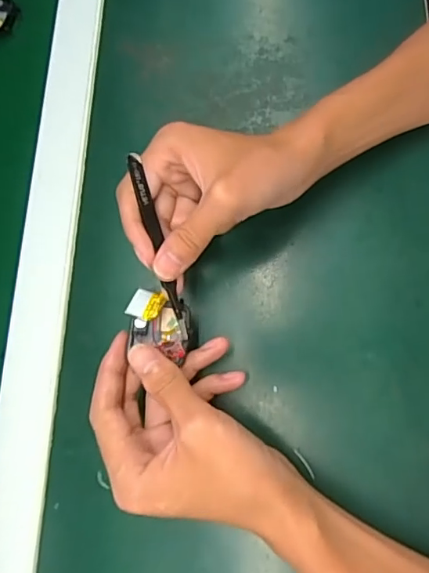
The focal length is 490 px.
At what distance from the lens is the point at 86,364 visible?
387 mm

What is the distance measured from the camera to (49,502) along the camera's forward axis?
37.1cm

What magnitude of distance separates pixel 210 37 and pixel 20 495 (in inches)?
15.33

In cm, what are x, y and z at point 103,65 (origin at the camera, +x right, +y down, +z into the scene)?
(-9.6, -19.8, 43.3)

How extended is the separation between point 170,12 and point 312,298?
298 mm

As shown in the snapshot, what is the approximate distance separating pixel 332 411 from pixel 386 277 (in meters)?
0.106

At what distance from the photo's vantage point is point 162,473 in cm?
29.1

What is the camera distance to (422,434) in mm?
339

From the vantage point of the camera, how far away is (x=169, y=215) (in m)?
0.329

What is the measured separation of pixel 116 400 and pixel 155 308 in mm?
58

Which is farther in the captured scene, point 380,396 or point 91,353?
point 91,353

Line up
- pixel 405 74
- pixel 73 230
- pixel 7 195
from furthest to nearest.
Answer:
pixel 7 195 → pixel 73 230 → pixel 405 74

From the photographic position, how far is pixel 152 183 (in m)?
0.314

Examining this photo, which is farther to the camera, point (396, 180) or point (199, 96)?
point (199, 96)

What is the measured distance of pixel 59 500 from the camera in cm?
37.0

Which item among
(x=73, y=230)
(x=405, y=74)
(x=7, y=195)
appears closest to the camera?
(x=405, y=74)

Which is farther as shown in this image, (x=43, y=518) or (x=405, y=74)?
(x=43, y=518)

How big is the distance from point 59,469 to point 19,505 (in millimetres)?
36

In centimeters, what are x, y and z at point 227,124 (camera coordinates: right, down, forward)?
(1.2, -13.9, 40.5)

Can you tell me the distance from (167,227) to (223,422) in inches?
5.00

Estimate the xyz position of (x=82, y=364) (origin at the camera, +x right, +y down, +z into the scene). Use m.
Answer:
(-0.093, 0.054, 0.388)

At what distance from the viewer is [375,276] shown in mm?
367

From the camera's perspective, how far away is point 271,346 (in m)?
0.371
